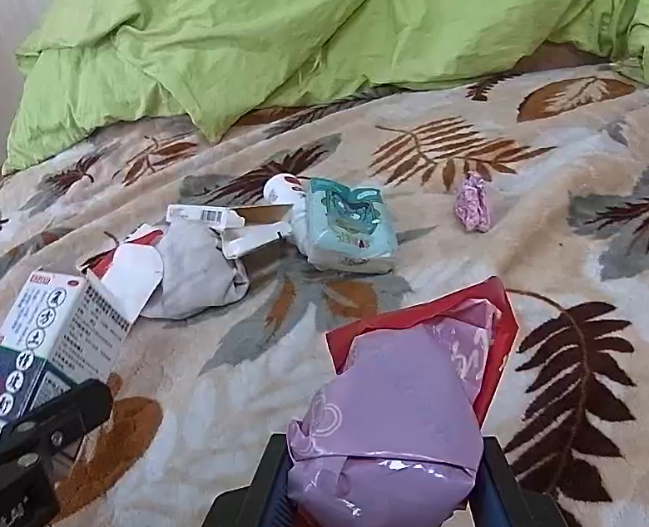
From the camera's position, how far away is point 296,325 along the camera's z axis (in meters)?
0.296

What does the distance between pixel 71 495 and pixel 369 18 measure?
603 millimetres

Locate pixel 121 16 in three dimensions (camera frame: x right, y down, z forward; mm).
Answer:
(-280, -339, 599)

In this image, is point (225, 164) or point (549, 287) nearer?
point (549, 287)

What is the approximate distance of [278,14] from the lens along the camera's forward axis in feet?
1.887

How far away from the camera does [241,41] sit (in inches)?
22.74

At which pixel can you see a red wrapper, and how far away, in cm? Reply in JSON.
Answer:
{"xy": [431, 322], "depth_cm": 12.2}

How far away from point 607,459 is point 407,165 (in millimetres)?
304

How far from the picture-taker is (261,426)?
9.30 inches

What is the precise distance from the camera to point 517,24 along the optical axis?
0.537m

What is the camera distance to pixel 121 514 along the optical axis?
0.208 meters

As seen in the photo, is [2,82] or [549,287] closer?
[549,287]

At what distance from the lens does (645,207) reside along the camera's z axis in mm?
296

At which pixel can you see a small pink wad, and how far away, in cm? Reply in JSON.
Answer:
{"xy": [473, 201], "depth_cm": 32.4}

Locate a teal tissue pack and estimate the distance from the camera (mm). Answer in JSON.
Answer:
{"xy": [348, 226], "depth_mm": 320}

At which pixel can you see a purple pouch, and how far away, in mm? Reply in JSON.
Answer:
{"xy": [389, 446], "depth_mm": 95}

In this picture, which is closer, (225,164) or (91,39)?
(225,164)

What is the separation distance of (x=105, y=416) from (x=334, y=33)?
55.7 cm

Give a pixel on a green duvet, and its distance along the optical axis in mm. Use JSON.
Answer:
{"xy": [356, 14], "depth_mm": 601}

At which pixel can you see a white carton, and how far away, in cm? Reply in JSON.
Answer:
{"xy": [215, 222], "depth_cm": 33.0}

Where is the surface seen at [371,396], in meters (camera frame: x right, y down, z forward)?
(0.010, 0.028, 0.105)

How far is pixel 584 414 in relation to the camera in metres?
0.188

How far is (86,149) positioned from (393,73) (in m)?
0.461
